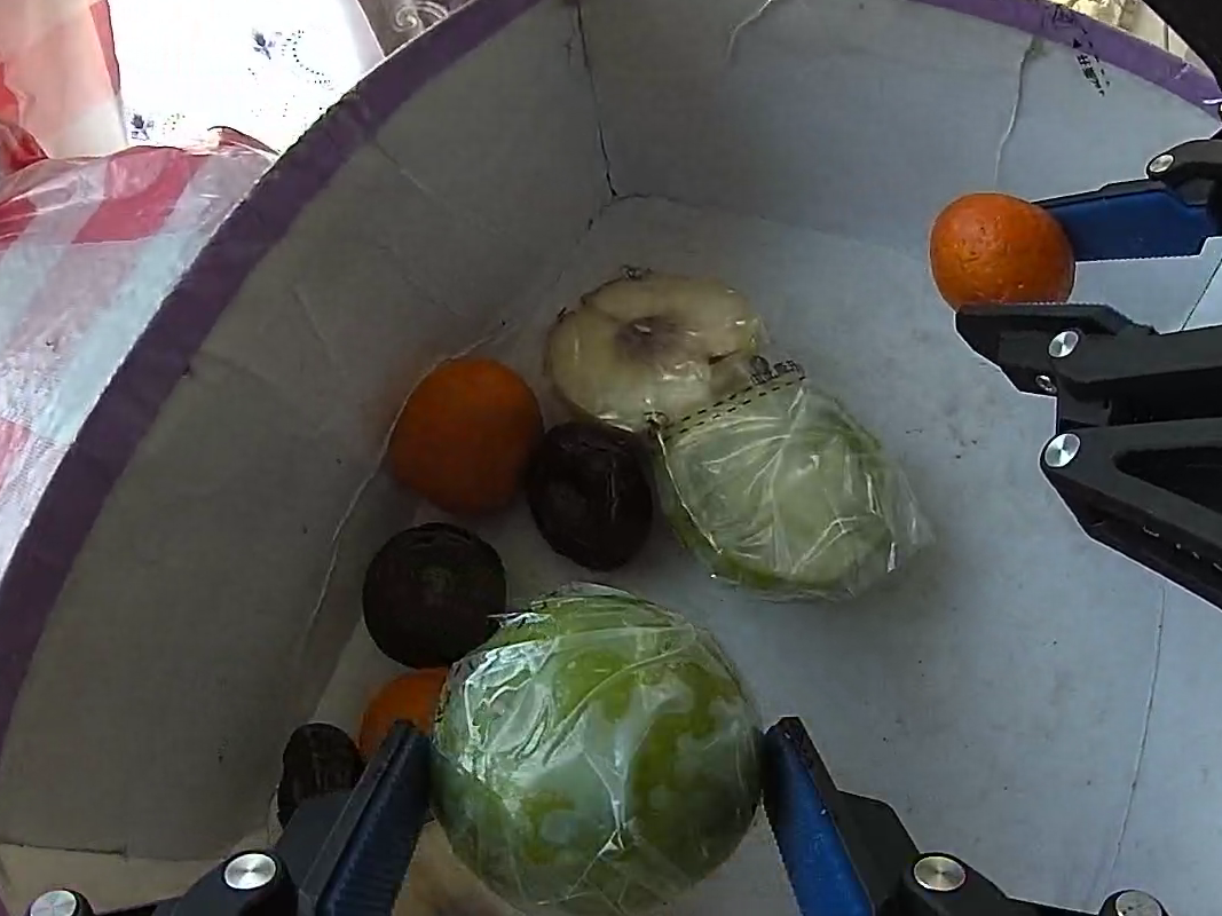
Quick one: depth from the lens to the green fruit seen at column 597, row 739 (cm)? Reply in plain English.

About 9.5 cm.

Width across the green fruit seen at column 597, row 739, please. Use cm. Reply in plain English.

Looks like 5.3 cm.

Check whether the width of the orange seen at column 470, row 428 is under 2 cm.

no

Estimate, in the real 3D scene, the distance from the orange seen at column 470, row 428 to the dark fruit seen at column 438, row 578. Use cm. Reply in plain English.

That's roughly 4.2 cm.

